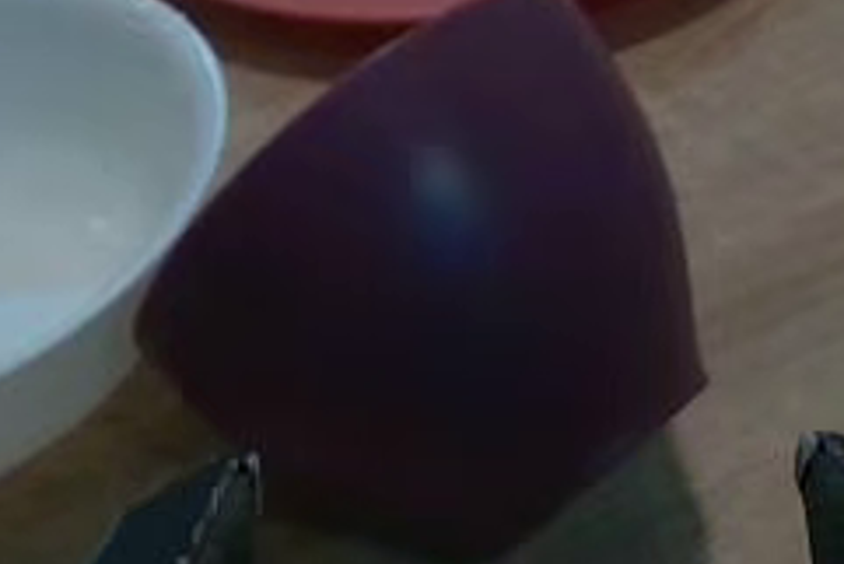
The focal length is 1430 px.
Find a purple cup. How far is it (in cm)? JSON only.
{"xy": [471, 404], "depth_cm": 20.7}
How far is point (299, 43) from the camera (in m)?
0.382
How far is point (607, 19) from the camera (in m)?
0.371
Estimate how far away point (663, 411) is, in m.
0.220
